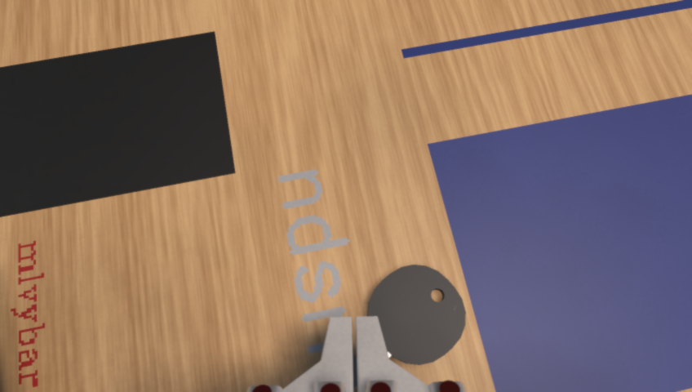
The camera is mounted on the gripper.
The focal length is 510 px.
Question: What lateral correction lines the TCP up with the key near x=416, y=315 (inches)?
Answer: Right: 0.7 in.

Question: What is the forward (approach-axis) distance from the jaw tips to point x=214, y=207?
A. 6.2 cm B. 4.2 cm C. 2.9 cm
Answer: B

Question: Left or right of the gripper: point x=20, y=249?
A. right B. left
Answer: B

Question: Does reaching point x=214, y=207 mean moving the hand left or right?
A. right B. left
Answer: B

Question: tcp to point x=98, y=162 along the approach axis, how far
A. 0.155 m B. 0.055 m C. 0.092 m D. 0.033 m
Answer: B

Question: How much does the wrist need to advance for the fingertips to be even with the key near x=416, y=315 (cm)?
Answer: 1.2 cm.

